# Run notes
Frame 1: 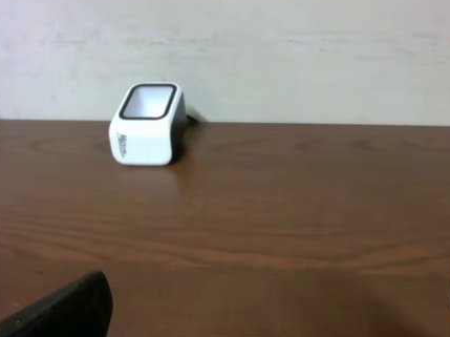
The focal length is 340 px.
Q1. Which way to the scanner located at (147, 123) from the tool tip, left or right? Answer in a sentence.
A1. The scanner located at (147, 123) is positioned to the gripper's left.

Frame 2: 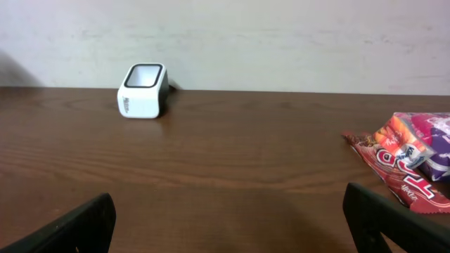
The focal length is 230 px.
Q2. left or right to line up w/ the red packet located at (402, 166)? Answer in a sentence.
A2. To bring the tool in line with the red packet located at (402, 166), nudge it right.

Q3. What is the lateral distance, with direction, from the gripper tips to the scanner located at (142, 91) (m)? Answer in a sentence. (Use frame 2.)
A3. In the left-right direction, the scanner located at (142, 91) is displaced from the claw by 0.163 meters to the left.

